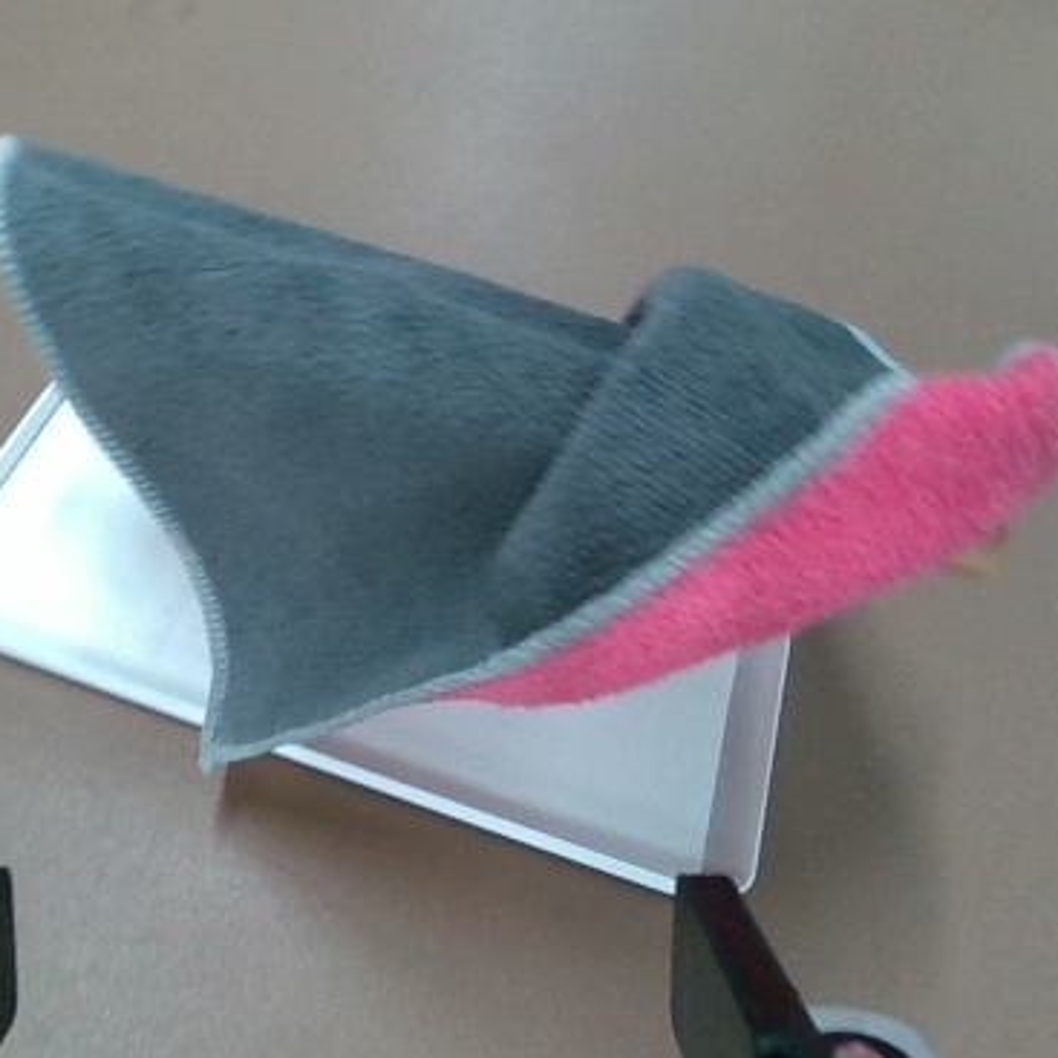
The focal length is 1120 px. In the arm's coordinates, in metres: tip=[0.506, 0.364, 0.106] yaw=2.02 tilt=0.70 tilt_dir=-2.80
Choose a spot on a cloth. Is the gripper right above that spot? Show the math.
Cloth: pixel (379, 445)
Going straight down, the gripper lands at: (334, 1023)
Offset right in the picture ≈ 0.004 m
Offset up in the picture ≈ 0.086 m
Picture right, in the arm's axes = (cos(yaw), sin(yaw)) = (cos(2.02), sin(2.02)) = (-0.434, 0.901)
Picture up, in the arm's axes = (-sin(yaw), cos(yaw)) = (-0.901, -0.434)
Move = offset right * picture right + offset up * picture up = 0.004 * (-0.434, 0.901) + 0.086 * (-0.901, -0.434) = (-0.079, -0.034) m
New position = tip + move = (0.506, 0.364) + (-0.079, -0.034) = (0.427, 0.330) m
Length of the move = sqrt((-0.079)^2 + (-0.034)^2) = 0.086 m
Lined up (within 0.02 m)? 0.086 >= 0.02, so no
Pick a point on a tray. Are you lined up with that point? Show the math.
Tray: pixel (110, 566)
Going straight down, the gripper lands at: (334, 1023)
Offset right in the picture ≈ -0.068 m
Offset up in the picture ≈ 0.121 m
Picture right, in the arm's axes = (cos(yaw), sin(yaw)) = (cos(2.02), sin(2.02)) = (-0.434, 0.901)
Picture up, in the arm's axes = (-sin(yaw), cos(yaw)) = (-0.901, -0.434)
Move = offset right * picture right + offset up * picture up = -0.068 * (-0.434, 0.901) + 0.121 * (-0.901, -0.434) = (-0.080, -0.114) m
New position = tip + move = (0.506, 0.364) + (-0.080, -0.114) = (0.426, 0.250) m
Length of the move = sqrt((-0.080)^2 + (-0.114)^2) = 0.139 m
Lined up (within 0.02 m)? 0.139 >= 0.02, so no
